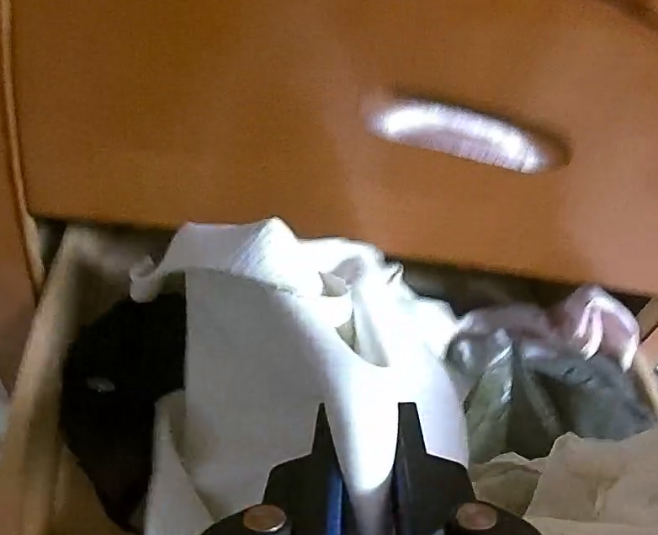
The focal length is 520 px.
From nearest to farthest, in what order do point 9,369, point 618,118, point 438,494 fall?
1. point 438,494
2. point 618,118
3. point 9,369

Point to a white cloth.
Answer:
(271, 348)

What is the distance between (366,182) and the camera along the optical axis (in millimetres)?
207

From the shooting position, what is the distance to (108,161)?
0.187 m

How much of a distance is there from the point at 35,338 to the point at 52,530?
9.4 centimetres

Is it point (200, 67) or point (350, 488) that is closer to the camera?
point (350, 488)

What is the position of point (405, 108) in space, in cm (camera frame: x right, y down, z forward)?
(2.8, -5.9, 18.3)

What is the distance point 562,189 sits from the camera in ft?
0.709

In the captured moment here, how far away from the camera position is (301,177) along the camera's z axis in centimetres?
20.3

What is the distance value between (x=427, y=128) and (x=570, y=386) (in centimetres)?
18.0

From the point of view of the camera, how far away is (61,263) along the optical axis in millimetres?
234

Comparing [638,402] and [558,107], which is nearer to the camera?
[558,107]

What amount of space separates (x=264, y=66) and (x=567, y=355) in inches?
9.71

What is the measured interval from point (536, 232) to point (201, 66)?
0.168m

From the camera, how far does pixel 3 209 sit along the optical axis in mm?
188

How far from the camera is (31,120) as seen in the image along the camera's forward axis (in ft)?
0.550

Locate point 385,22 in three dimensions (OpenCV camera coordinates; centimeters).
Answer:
(1.8, -8.2, 15.8)

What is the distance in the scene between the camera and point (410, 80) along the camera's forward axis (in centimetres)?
17.4
